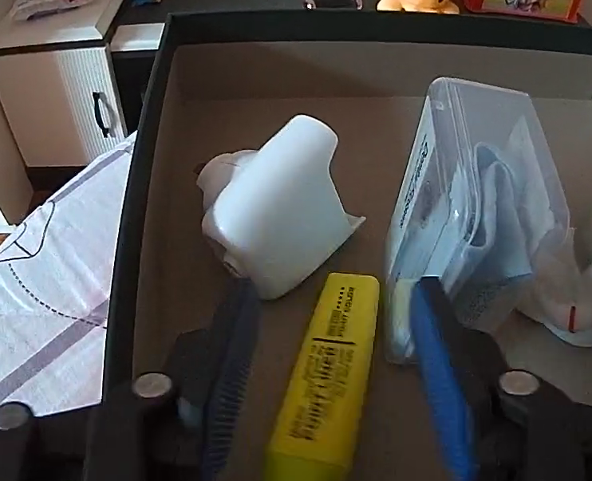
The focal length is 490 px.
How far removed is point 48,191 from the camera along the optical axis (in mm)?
1133

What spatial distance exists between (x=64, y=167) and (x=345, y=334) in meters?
1.10

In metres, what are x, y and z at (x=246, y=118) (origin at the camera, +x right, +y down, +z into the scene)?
(-0.026, -0.063, 0.250)

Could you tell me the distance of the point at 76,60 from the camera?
0.84 metres

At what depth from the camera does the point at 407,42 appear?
0.790 ft

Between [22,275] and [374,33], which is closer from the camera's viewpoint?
[22,275]

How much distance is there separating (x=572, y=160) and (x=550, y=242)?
0.17m

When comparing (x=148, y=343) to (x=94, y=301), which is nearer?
(x=148, y=343)

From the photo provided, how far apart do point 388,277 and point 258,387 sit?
2.41 inches

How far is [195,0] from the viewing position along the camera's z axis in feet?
3.17

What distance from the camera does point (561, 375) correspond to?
0.17m

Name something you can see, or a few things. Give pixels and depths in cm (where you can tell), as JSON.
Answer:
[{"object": "white plastic holder", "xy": [276, 198], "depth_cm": 15.9}, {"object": "yellow highlighter", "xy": [320, 405], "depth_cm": 14.3}, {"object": "clear plastic case", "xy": [467, 198]}]

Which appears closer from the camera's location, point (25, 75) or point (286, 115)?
point (286, 115)

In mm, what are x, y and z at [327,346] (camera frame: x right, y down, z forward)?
(10, 35, 161)

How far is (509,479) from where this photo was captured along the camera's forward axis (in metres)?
0.07

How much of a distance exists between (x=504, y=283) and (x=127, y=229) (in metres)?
0.11

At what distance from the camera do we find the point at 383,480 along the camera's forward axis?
0.15 m

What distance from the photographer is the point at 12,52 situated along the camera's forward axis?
815 millimetres
